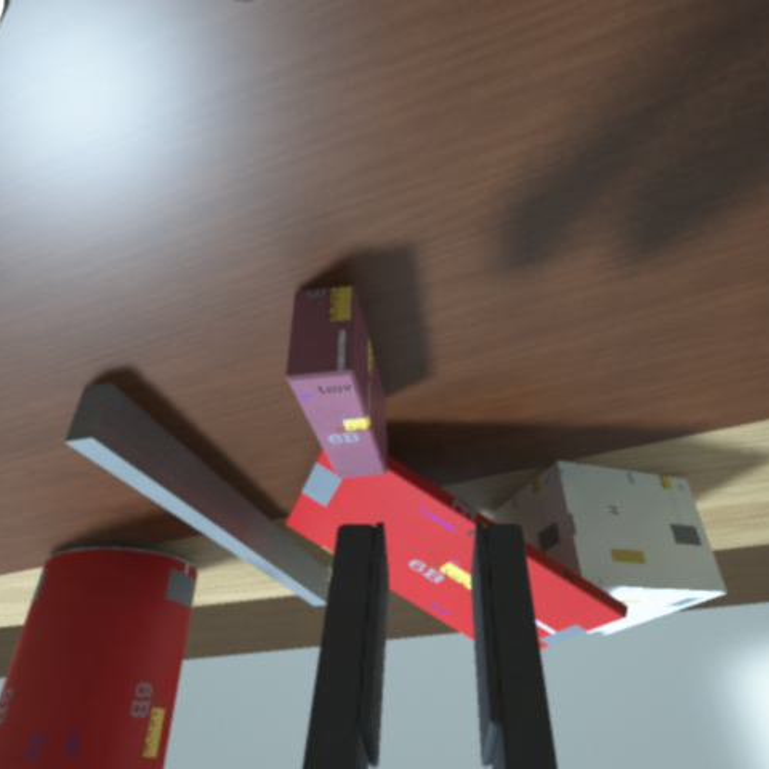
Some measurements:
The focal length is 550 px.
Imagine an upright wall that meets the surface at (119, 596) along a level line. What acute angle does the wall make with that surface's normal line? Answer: 90 deg
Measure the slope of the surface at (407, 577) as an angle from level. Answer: 28 deg
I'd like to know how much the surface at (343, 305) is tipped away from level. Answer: 90 deg
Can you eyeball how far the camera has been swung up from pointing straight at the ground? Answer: 55 deg
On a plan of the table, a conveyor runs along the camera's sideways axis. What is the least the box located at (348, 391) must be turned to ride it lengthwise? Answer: 81 deg
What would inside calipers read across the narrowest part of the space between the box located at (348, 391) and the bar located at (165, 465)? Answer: 0.063 meters
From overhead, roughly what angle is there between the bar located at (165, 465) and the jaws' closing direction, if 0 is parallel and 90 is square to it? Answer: 80 deg
